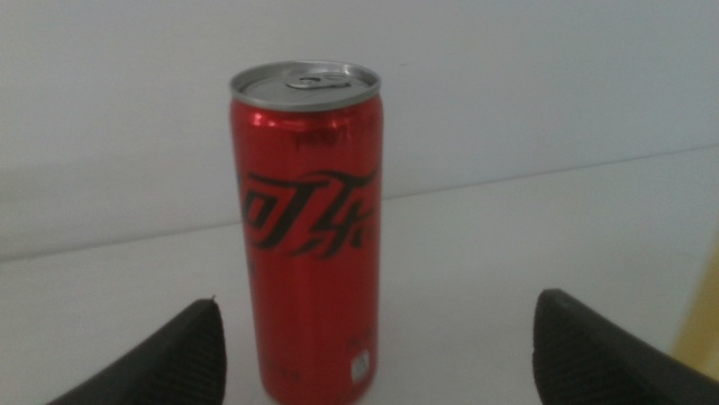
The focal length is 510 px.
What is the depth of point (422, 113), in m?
0.400
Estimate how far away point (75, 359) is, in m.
0.262
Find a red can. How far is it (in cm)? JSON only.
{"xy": [306, 108], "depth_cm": 16.3}
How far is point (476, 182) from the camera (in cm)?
45.4
